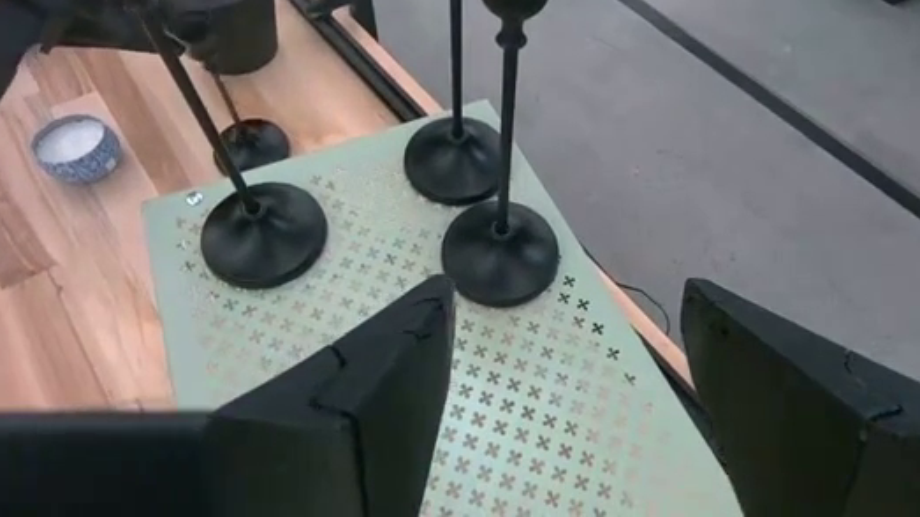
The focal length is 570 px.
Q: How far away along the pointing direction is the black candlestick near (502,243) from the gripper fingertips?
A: 19.9 centimetres
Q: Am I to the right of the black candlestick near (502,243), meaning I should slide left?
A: yes
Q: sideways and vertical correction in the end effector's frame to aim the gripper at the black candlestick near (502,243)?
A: left by 1.9 centimetres; down by 8.0 centimetres
